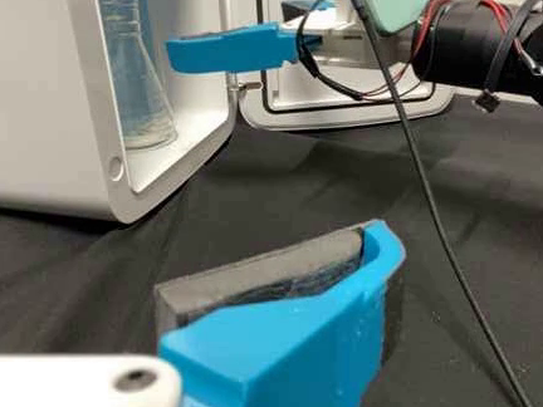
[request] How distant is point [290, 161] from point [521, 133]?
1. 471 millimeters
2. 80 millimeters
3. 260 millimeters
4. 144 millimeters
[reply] 3. 260 millimeters
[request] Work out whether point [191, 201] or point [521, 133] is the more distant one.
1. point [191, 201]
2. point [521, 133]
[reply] 2. point [521, 133]
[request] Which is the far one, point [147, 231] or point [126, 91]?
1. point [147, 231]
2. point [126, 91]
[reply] 2. point [126, 91]
